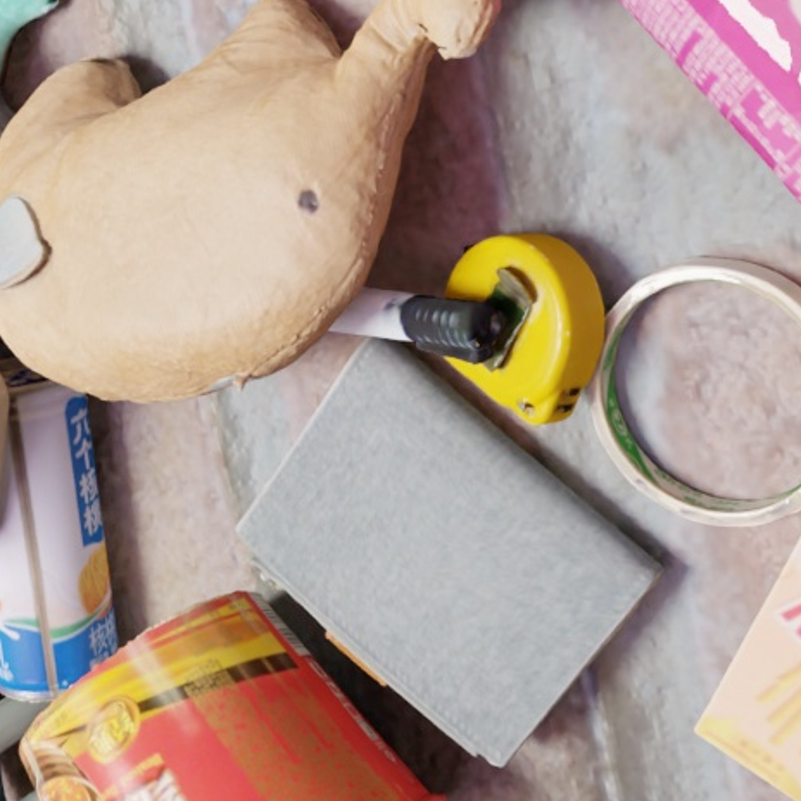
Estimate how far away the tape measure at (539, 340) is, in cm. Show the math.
Endpoints: (533, 232), (533, 425)
Physical size: about 6.3 cm
Apparent size = 425 - 232 = 193 px
Focal length: about 1580 px
Depth = focal length * physical size / apparent size = 1580 * 6.3 / 193 = 51.6 cm
